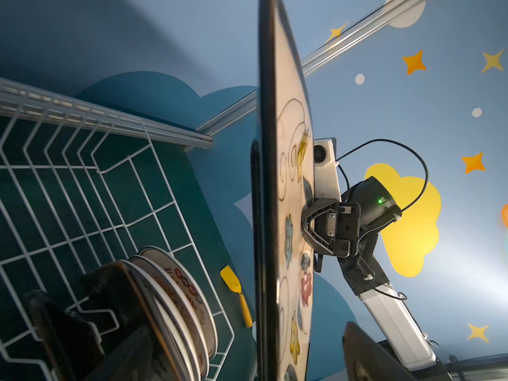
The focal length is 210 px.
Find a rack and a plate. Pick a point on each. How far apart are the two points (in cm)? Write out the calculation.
Rack: pixel (61, 197), depth ≈ 32.9 cm
Plate: pixel (152, 253), depth ≈ 31.5 cm
Difference in the image plane ≈ 16.7 cm
Depth difference = 32.9 - 31.5 = 1.4 cm
Distance = √(difference in the image plane² + depth difference²) = √(16.7² + 1.4²) = 16.8 cm
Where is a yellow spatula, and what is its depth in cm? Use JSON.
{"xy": [228, 275], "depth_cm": 70.3}
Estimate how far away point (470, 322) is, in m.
0.646
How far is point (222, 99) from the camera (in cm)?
61.5
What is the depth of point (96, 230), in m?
0.361
